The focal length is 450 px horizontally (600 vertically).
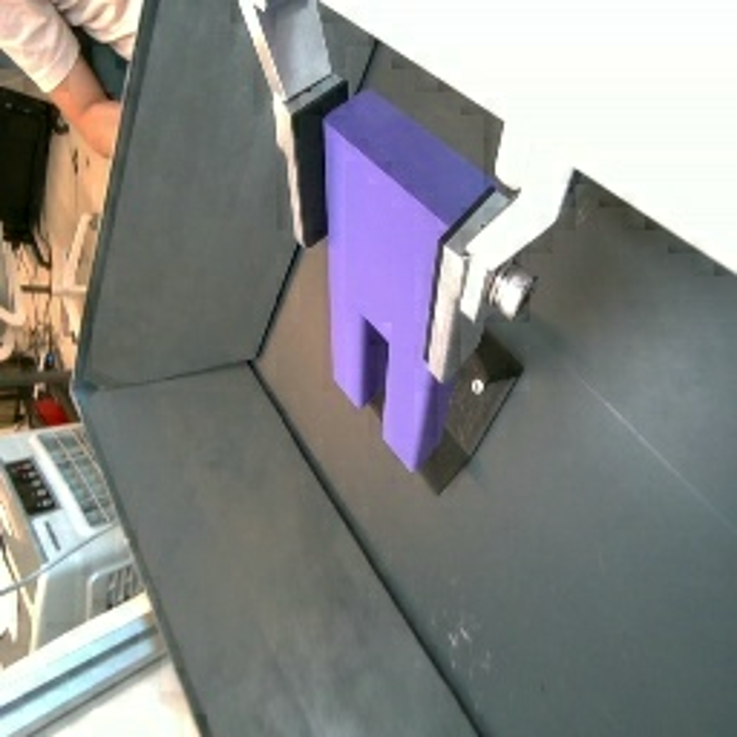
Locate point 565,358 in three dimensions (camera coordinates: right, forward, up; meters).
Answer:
(0.164, 0.358, 0.006)

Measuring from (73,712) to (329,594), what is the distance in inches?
11.08

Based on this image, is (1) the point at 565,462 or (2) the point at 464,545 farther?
(2) the point at 464,545

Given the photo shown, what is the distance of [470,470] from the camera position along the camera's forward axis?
16.29 inches

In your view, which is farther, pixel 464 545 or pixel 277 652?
pixel 277 652

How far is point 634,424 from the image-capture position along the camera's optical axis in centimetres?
33.0

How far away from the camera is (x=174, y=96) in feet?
1.55

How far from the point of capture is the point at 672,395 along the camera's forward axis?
31.5 centimetres

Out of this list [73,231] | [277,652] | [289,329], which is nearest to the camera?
[277,652]

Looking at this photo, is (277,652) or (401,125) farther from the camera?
(277,652)

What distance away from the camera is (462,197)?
0.387 feet

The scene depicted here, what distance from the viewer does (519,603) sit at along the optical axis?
0.39 metres

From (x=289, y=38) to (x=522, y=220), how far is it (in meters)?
0.07

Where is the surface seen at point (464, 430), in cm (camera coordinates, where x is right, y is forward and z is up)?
(9.5, 40.8, -4.2)

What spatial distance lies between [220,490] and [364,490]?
17.5 centimetres

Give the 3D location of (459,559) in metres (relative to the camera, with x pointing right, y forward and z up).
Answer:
(0.094, 0.425, -0.136)

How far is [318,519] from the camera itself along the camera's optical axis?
50.6cm

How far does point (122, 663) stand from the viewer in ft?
1.61

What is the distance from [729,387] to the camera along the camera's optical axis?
295 millimetres

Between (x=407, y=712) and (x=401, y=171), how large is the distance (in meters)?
0.42

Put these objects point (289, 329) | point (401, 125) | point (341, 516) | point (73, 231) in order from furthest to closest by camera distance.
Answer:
point (73, 231), point (289, 329), point (341, 516), point (401, 125)

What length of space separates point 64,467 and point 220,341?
2.589 ft

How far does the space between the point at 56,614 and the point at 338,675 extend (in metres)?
0.77
